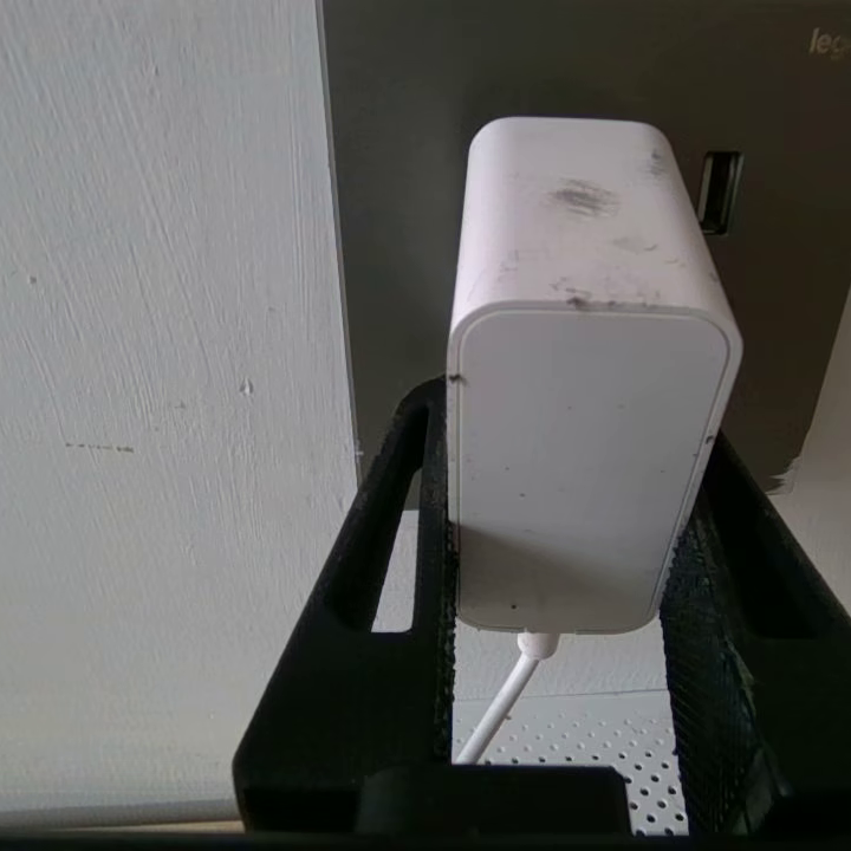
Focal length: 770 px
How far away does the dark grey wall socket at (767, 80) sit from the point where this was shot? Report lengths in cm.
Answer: The depth is 11.5 centimeters.
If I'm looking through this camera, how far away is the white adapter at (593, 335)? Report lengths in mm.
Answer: About 81 millimeters from the camera.
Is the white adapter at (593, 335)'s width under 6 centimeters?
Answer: Yep
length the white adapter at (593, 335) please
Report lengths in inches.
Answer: Around 3.0 inches, longest side.
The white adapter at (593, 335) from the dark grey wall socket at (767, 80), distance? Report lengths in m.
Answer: They're about 0.063 meters apart.
